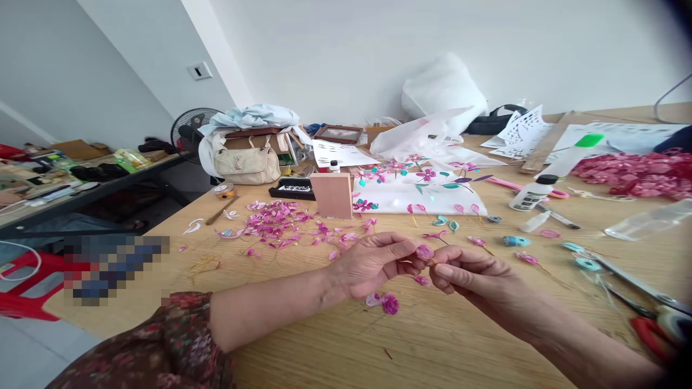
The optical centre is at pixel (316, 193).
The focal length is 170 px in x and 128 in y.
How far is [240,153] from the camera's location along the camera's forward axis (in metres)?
0.58

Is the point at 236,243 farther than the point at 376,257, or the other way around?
the point at 236,243

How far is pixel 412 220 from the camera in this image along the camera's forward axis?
35.6 cm

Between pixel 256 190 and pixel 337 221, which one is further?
pixel 256 190

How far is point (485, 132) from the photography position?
73.7 centimetres

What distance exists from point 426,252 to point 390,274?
0.212 feet

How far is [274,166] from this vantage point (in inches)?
24.38

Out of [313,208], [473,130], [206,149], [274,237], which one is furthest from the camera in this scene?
[473,130]

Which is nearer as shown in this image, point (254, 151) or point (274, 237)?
point (274, 237)

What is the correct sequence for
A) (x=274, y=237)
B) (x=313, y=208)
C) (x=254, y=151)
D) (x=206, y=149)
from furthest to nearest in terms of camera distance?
(x=206, y=149) > (x=254, y=151) > (x=313, y=208) > (x=274, y=237)

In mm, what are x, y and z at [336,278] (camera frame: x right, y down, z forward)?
(23, 126, 190)

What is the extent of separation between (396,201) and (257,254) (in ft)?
1.12

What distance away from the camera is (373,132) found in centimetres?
73.9

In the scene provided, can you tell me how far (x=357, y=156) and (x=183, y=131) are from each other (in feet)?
3.28

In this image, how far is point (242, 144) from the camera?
663 millimetres

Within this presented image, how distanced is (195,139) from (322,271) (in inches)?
46.41

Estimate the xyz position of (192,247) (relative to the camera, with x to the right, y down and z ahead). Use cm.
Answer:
(-29.3, 17.0, 40.1)

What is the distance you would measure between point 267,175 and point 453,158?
631 mm

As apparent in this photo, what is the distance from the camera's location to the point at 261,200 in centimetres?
53.7

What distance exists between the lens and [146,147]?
131.1cm

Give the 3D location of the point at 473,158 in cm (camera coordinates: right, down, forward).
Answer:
(49.8, -14.7, 53.5)

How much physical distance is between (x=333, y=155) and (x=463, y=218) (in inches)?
18.95

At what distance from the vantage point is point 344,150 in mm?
730
